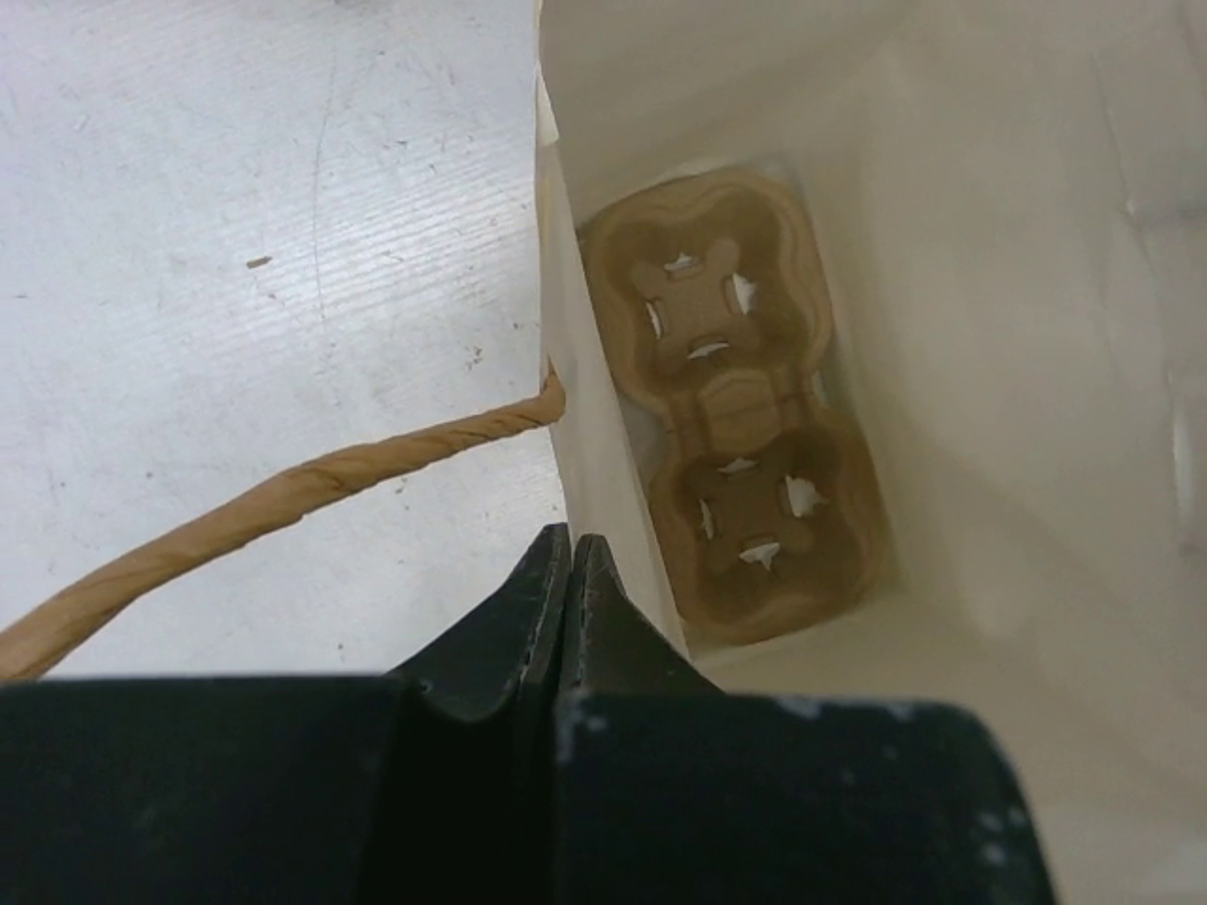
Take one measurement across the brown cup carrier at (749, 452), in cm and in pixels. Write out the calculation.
True size ≈ 14.1 cm
Edges: (680, 179), (795, 629)
Size in pixels = √((795 - 680)² + (629 - 179)²) = 464 px
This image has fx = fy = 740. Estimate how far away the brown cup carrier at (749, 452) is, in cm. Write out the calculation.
Distance = focal length · true size / size in pixels = 740 · 14.1 / 464 = 22.5 cm
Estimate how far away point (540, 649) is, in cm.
8.7
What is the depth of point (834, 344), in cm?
22.0
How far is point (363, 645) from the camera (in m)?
0.416
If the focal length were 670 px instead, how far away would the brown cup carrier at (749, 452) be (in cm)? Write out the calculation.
Distance = focal length · true size / size in pixels = 670 · 14.1 / 464 = 20.4 cm
